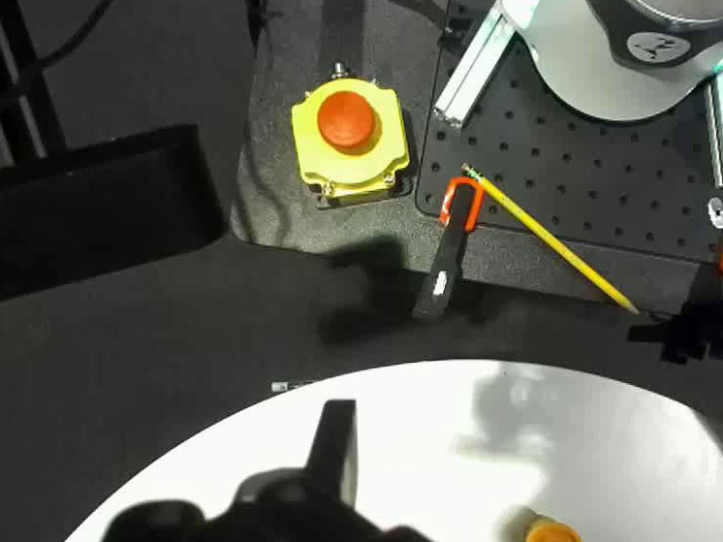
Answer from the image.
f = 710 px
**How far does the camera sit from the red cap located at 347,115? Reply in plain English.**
The red cap located at 347,115 lies at roughly 53.4cm from the camera.

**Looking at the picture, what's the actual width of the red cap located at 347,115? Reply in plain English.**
The red cap located at 347,115 is roughly 4.1cm across.

